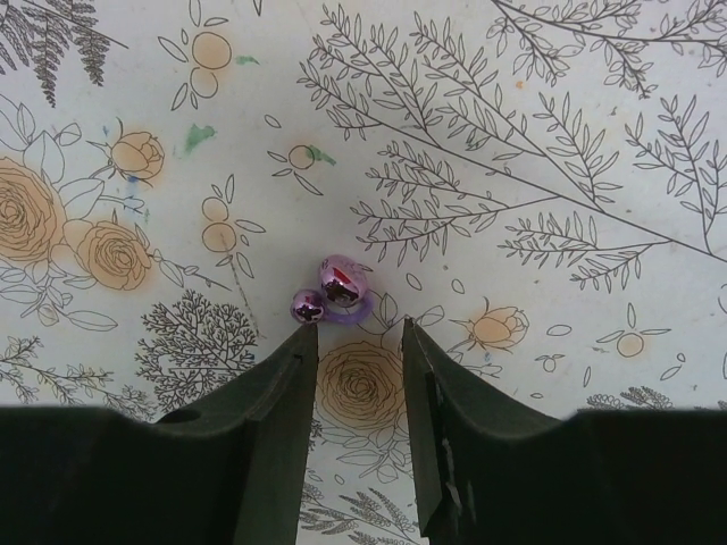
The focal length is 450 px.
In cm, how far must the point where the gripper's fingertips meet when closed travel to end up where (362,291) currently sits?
1.6

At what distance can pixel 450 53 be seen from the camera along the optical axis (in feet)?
0.441

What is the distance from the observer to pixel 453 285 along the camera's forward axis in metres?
0.157

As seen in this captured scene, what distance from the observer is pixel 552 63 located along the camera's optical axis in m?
0.132

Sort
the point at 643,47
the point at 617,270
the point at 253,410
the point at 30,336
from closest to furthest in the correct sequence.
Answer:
1. the point at 253,410
2. the point at 643,47
3. the point at 617,270
4. the point at 30,336

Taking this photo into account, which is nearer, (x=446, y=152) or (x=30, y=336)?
(x=446, y=152)

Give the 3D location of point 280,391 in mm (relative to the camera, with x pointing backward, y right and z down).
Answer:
(-89, -17, 23)

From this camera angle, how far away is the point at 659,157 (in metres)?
0.138

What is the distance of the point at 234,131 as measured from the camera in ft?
0.485

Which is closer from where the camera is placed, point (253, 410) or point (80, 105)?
point (253, 410)

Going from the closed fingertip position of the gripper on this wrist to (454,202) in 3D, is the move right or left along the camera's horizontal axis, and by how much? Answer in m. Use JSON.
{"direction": "right", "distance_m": 0.032}

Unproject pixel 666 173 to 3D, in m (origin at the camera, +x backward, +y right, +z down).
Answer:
(-0.139, 0.095, -0.033)

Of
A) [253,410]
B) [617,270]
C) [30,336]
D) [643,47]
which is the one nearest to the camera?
[253,410]

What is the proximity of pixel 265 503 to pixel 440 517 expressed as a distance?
0.031 m

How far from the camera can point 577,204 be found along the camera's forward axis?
14.4 centimetres

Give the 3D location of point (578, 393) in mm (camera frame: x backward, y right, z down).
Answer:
(-165, 80, 43)

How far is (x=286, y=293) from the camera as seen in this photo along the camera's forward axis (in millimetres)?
164

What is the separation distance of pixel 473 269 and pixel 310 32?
0.303 feet

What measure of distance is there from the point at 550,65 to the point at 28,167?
18.0cm

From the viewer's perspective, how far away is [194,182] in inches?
6.08

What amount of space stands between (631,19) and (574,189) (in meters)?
0.049

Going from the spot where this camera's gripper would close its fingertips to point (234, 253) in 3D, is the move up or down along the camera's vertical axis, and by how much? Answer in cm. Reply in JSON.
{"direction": "up", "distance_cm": 2.8}

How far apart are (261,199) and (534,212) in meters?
0.092

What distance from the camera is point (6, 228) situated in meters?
0.167

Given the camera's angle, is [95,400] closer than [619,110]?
No

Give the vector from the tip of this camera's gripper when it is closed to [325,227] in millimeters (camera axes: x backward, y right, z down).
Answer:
(-6, -12, -36)

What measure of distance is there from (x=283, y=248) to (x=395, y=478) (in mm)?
106
